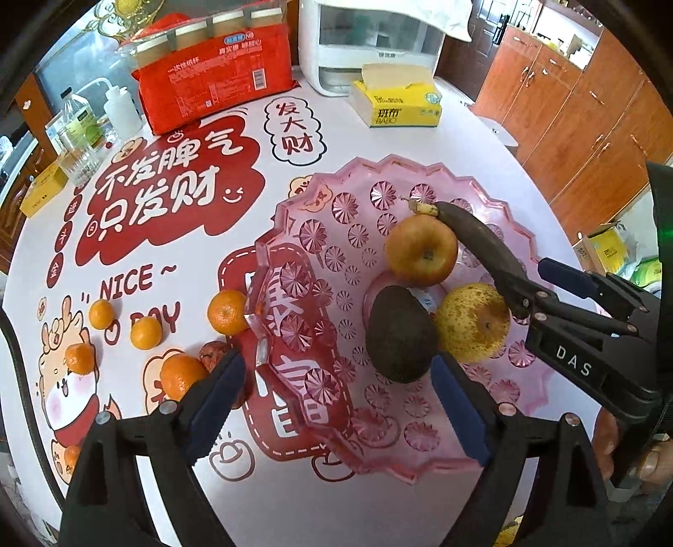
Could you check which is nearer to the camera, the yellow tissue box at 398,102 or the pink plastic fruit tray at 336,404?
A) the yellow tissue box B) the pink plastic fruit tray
B
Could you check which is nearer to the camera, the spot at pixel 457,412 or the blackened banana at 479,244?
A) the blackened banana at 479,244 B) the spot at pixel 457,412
B
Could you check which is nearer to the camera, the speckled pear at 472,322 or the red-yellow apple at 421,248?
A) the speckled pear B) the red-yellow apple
A
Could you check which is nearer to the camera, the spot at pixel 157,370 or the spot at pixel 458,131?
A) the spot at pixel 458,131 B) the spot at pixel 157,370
B
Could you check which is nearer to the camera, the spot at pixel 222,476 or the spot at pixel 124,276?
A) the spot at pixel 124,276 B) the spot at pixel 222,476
B
